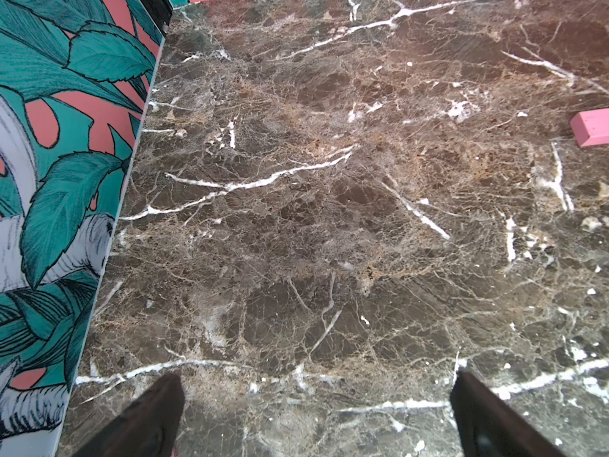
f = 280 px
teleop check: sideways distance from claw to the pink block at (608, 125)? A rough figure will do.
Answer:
Around 28 cm right.
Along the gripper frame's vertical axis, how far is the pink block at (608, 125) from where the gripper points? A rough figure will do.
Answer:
Move the gripper 5 cm up.
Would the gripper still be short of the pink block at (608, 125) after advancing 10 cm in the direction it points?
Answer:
Yes.
